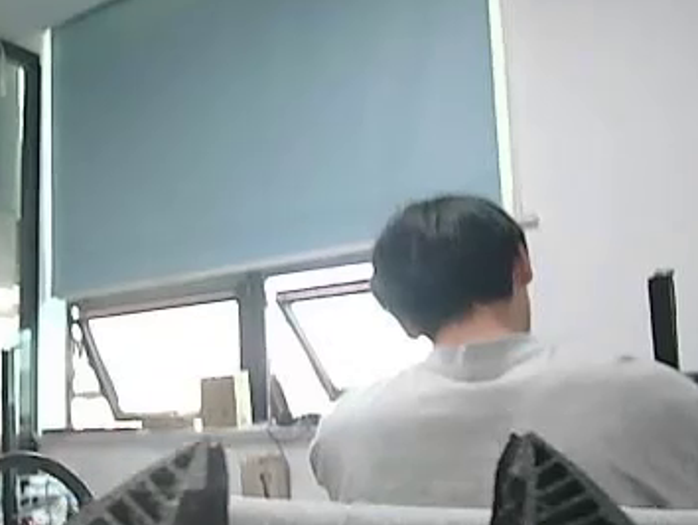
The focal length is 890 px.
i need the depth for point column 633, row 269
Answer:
Around 1.87 m.
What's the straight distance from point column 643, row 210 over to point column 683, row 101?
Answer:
Roughly 0.23 m in a straight line.
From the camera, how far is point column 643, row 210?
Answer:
Roughly 1.87 m.
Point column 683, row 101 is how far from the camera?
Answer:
Roughly 1.87 m from the viewpoint.
